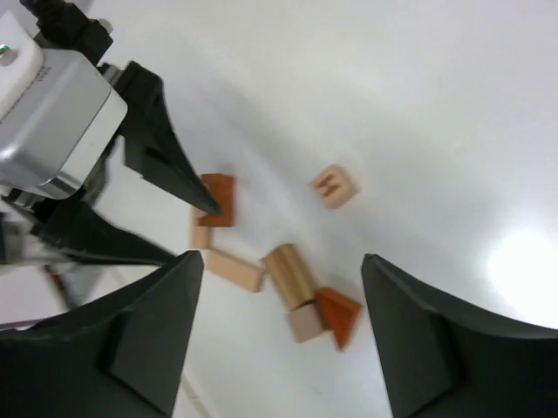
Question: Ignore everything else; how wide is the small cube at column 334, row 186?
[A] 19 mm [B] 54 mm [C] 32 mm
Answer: [C]

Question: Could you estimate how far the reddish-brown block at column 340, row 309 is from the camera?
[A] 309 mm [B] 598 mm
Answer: [A]

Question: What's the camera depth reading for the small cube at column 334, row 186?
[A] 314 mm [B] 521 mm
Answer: [A]

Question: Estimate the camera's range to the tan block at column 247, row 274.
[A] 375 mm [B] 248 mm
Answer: [A]

